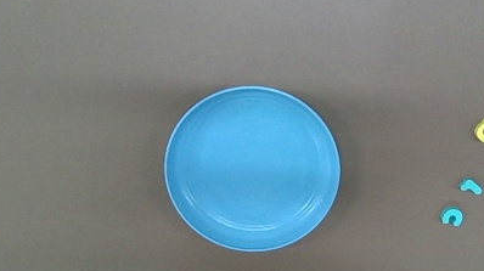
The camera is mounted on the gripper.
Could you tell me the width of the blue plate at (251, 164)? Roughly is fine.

The width across the blue plate at (251, 164) works out to 20 cm.

